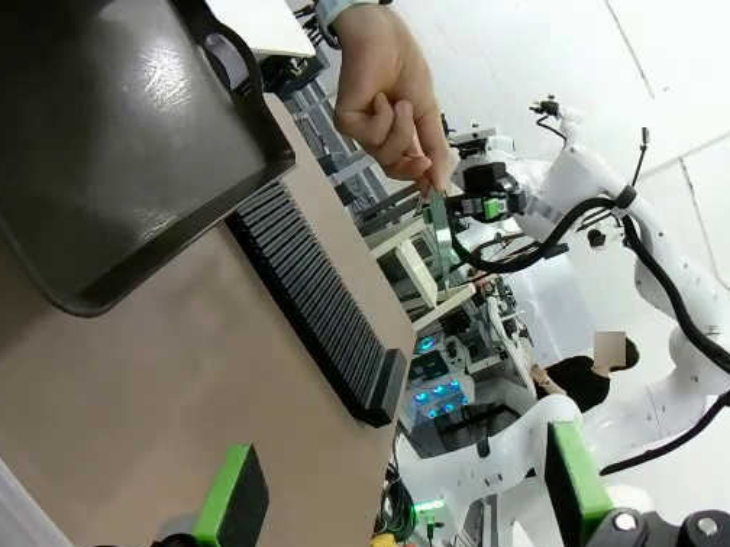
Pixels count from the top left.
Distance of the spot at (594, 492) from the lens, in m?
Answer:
0.104m
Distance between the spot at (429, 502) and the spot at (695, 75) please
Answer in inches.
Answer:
166.9in
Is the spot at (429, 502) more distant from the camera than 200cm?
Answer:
No
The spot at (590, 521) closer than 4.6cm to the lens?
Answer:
No
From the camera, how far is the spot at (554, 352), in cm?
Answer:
255.9cm
